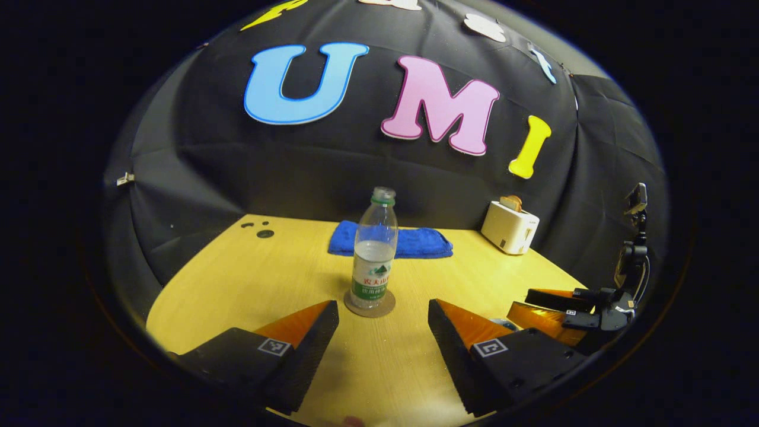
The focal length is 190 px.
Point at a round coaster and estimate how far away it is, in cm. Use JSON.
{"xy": [378, 312], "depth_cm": 30.3}
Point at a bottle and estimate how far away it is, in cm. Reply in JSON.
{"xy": [375, 244], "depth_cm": 25.2}
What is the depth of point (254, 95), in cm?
34.9
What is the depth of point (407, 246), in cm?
51.3
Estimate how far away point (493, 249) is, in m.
0.587
